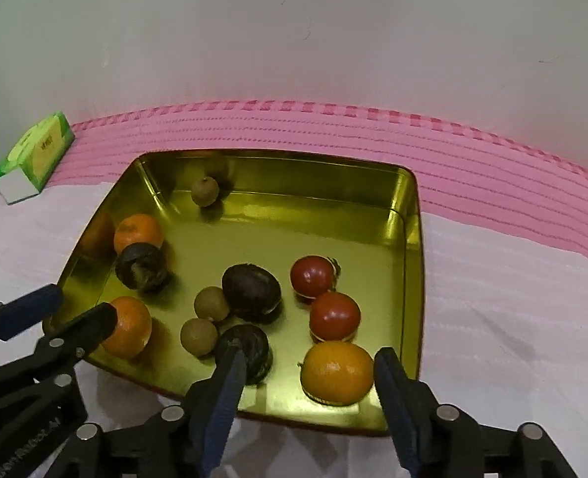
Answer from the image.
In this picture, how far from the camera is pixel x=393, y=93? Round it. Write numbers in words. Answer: thirty-two centimetres
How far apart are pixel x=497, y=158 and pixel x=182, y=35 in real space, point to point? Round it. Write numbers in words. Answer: forty centimetres
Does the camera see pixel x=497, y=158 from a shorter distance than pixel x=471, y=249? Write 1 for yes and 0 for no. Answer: 0
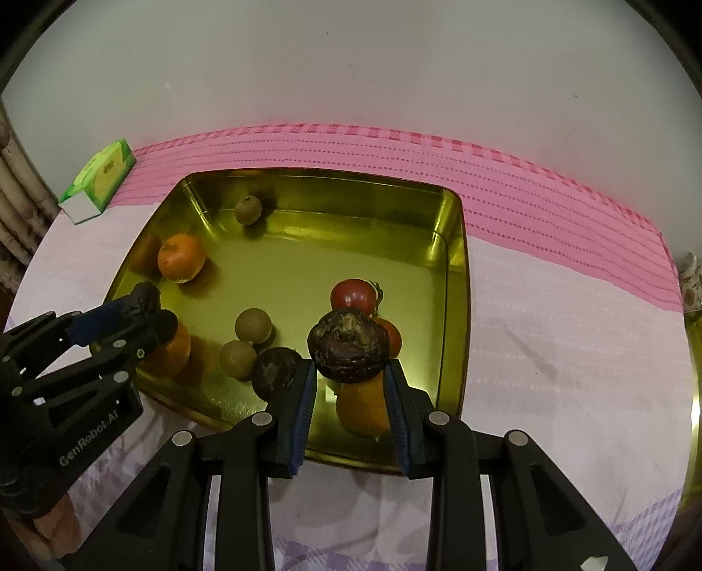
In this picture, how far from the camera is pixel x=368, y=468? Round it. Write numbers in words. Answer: ten centimetres
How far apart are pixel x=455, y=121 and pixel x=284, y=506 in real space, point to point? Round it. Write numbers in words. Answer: forty centimetres
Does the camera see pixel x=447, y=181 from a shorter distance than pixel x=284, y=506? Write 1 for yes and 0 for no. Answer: 0
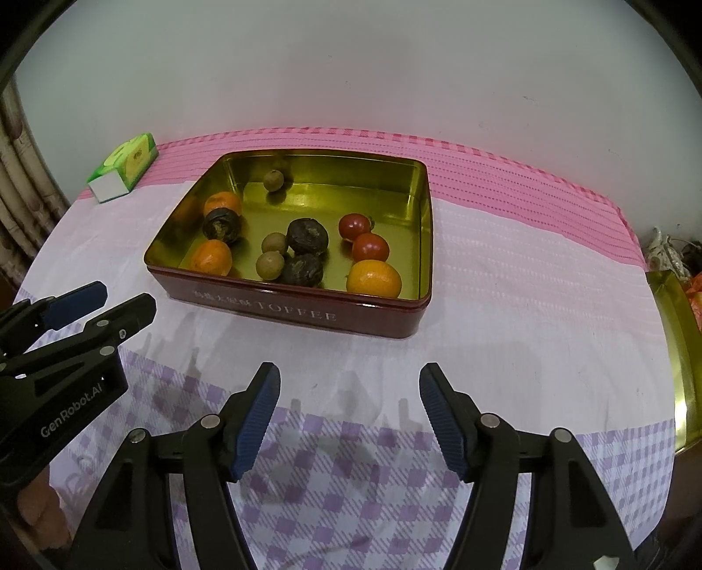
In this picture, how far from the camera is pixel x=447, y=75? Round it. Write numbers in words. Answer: twenty-seven centimetres
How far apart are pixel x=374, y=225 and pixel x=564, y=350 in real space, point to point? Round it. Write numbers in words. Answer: twenty-two centimetres
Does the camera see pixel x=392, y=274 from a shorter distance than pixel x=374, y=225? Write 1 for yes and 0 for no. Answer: 1
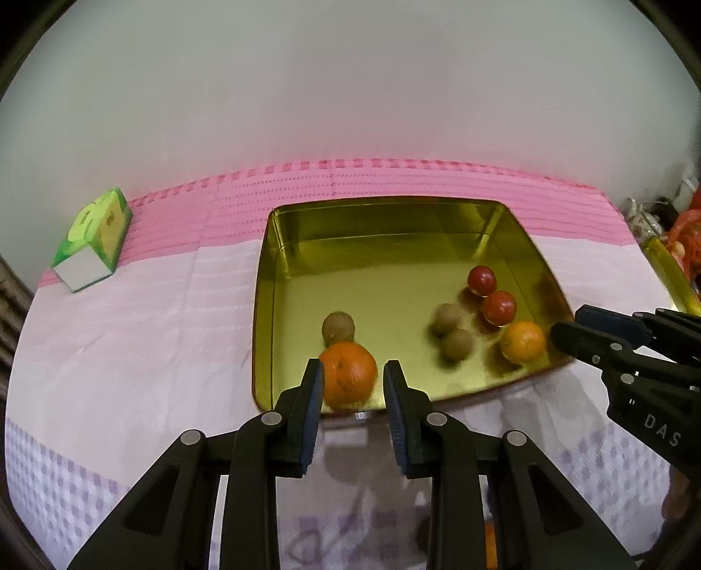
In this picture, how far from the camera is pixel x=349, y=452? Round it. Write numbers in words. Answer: sixteen centimetres
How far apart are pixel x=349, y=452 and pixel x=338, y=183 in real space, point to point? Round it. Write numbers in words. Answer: thirty centimetres
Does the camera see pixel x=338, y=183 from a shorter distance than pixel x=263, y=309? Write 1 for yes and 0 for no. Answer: 0
